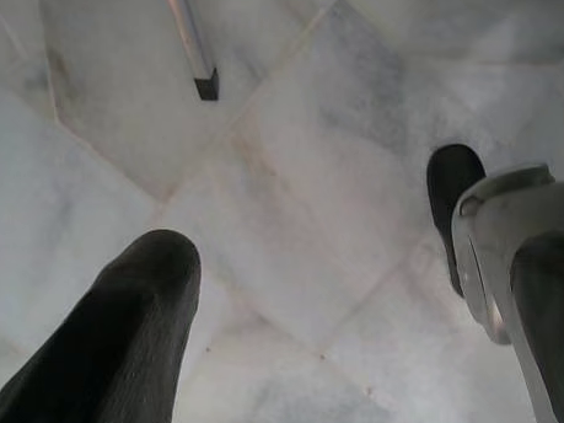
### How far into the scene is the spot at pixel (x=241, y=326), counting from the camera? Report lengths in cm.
62.7 centimeters

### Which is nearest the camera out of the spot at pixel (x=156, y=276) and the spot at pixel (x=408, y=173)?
the spot at pixel (x=156, y=276)

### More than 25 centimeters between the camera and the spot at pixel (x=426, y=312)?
yes

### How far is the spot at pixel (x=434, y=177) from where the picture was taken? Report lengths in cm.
56.2 centimeters

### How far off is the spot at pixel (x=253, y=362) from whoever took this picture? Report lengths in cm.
63.0 centimeters

